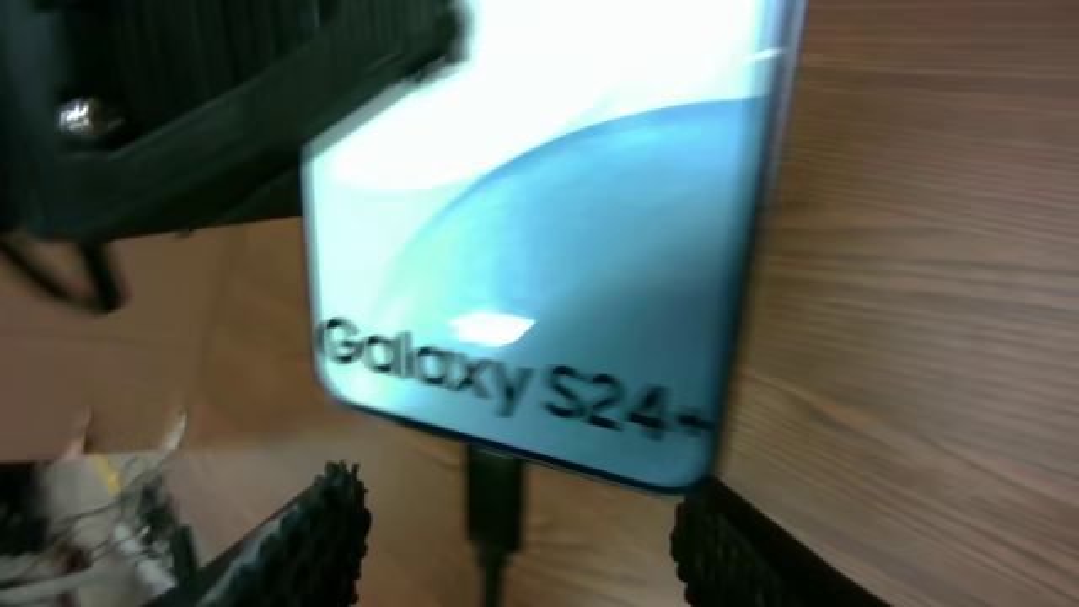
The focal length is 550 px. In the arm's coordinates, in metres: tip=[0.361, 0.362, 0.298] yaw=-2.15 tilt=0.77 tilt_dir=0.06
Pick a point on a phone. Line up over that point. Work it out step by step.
Phone: pixel (533, 193)
Where the gripper would land: (773, 423)
Offset right in the picture ≈ 0.012 m (measured parallel to the ground, though from here the point appears left of the landing spot)
Offset up in the picture ≈ 0.048 m
Picture right, in the arm's axes = (cos(yaw), sin(yaw)) = (cos(-2.15), sin(-2.15)) = (-0.547, -0.837)
Picture up, in the arm's axes = (-sin(yaw), cos(yaw)) = (0.837, -0.547)
Move = offset right * picture right + offset up * picture up = 0.012 * (-0.547, -0.837) + 0.048 * (0.837, -0.547) = (0.034, -0.036) m
Target = tip + move = (0.361, 0.362) + (0.034, -0.036) = (0.395, 0.326) m
Distance to move = sqrt(0.034^2 + (-0.036)^2) = 0.050 m
Lined up to begin with (within 0.02 m)? 0.050 >= 0.02, so no
